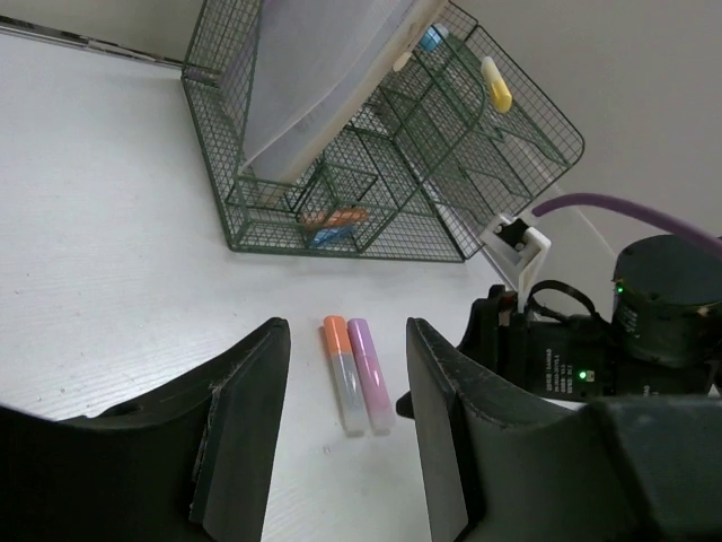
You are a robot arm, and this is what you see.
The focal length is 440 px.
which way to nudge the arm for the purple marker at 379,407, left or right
Right.
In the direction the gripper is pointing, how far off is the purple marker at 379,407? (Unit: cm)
8.8 centimetres.
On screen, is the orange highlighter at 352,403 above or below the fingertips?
Below.
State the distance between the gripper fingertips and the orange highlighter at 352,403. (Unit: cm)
28.3 centimetres.
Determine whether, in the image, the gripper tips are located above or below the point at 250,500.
Above.
